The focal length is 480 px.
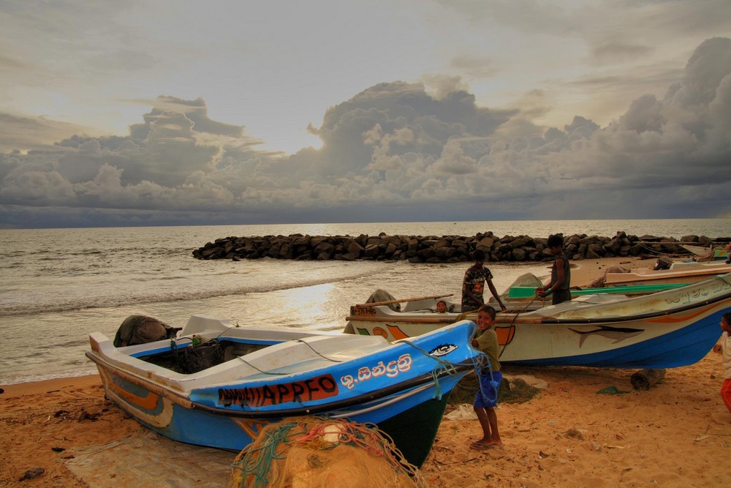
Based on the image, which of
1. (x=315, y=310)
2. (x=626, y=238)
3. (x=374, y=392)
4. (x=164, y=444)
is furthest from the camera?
(x=626, y=238)

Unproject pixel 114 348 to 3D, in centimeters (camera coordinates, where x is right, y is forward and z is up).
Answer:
(-342, 654, -142)

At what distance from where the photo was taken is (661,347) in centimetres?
637

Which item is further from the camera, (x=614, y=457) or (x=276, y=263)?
(x=276, y=263)

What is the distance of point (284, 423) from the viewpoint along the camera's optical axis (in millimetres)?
3852

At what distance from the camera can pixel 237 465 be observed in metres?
3.60

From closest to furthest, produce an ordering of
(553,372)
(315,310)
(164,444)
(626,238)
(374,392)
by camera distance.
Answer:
(374,392) < (164,444) < (553,372) < (315,310) < (626,238)

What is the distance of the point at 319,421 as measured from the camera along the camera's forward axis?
12.5ft

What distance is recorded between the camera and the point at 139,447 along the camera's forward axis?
18.0ft

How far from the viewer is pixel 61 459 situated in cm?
520

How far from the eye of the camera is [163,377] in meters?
5.04

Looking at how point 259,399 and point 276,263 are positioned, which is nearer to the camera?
point 259,399

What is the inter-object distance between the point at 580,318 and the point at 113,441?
20.4 ft

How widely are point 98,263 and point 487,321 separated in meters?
43.7

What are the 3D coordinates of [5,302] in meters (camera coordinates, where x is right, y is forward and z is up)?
(-14.71, 19.62, -2.39)

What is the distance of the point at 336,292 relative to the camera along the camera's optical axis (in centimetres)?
2086

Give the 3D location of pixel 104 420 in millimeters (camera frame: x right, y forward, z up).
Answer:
(-3479, 6410, -2352)

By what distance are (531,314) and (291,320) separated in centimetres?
893

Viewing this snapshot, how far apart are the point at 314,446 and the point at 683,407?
483cm

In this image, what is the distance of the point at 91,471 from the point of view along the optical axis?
4906 mm

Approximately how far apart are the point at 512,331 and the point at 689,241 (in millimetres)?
35145

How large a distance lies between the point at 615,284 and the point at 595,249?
71.0 feet

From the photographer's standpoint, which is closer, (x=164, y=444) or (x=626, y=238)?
(x=164, y=444)
